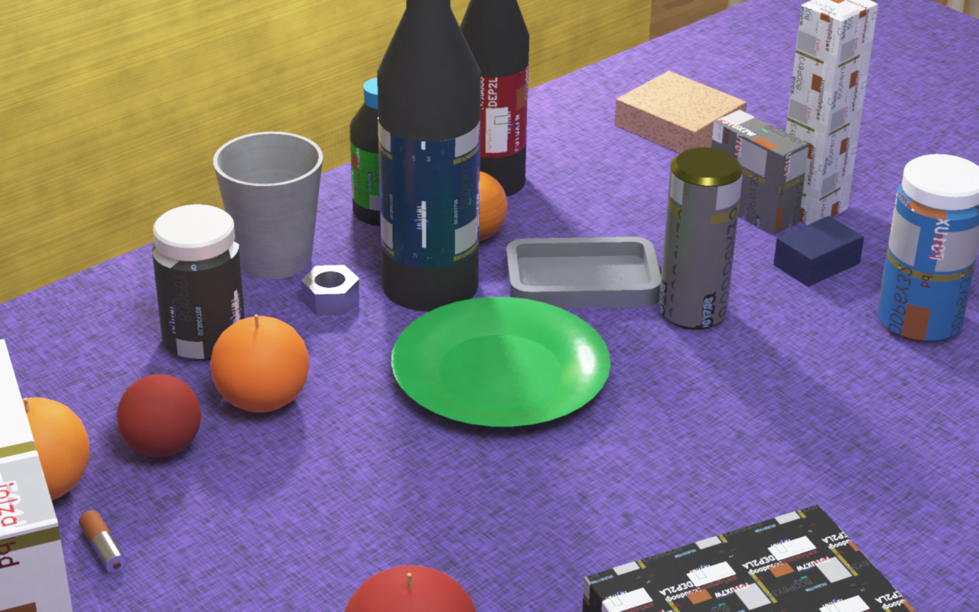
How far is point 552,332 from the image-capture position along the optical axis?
1.324m

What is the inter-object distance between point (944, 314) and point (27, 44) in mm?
854

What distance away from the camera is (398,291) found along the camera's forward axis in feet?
4.464

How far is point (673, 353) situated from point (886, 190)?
317 millimetres

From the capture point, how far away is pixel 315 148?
138.2 cm

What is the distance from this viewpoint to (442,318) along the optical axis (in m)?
1.331

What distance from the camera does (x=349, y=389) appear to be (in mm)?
1278

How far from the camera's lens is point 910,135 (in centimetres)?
160.4

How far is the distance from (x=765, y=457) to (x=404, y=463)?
250mm

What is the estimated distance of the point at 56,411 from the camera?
45.39 inches

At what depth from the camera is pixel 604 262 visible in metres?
1.417

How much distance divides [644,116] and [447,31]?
0.371 metres

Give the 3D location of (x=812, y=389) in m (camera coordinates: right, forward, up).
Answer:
(0.236, 1.285, -0.061)

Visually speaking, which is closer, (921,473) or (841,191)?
(921,473)

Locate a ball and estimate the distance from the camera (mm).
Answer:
[158,415], 1176 mm

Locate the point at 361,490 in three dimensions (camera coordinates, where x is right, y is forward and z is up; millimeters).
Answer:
(-86, 1186, -124)

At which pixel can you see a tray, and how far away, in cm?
(584, 271), 140.5 cm

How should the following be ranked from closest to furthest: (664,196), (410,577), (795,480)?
(410,577) → (795,480) → (664,196)

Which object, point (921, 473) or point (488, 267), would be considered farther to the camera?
point (488, 267)
